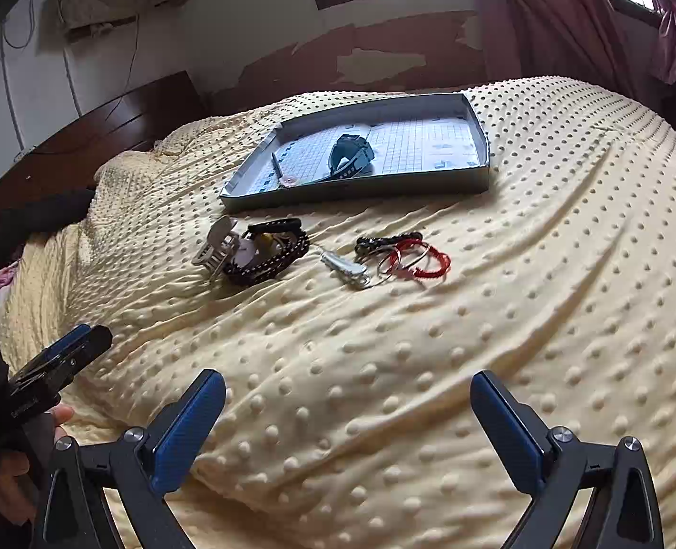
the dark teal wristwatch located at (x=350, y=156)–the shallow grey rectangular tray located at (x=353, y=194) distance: 8 cm
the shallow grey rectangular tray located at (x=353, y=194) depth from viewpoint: 31 cm
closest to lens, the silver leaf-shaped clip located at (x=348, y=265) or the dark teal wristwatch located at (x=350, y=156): The silver leaf-shaped clip
